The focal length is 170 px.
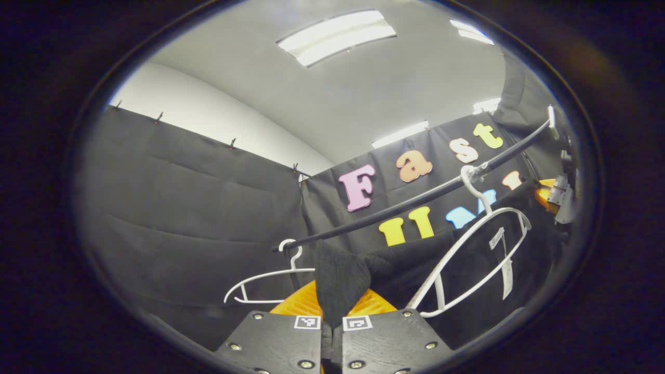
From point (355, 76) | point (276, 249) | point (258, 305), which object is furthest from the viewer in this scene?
point (355, 76)

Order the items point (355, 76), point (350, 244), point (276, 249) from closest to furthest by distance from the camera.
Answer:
point (276, 249) → point (350, 244) → point (355, 76)

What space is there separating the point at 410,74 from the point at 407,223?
2164 millimetres

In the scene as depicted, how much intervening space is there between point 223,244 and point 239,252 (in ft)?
0.323

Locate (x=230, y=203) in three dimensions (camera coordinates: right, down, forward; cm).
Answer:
(-57.7, 8.3, 83.2)

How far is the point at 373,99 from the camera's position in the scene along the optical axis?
2.009m

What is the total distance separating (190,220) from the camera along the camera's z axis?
56.9 cm

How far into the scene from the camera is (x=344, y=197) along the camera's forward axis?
1.237 metres

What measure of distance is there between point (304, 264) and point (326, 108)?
2.119m

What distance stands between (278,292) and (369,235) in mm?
698

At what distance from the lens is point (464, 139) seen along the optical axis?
0.821 meters

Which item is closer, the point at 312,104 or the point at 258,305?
the point at 258,305

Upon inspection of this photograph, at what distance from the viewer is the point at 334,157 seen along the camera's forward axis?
9.250 feet

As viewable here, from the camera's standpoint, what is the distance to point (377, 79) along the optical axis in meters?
1.685

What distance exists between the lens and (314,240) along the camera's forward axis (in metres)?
0.370

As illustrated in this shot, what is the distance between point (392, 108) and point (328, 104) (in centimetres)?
99.3

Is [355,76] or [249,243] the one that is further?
[355,76]

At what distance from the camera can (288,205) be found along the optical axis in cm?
122.8

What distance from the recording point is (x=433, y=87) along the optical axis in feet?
5.264

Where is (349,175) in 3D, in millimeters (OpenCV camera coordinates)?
(144, -135, 1279)

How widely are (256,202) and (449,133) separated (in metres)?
1.467

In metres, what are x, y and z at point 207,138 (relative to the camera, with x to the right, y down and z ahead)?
(-0.889, -0.422, 0.898)

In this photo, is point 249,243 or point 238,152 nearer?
point 249,243
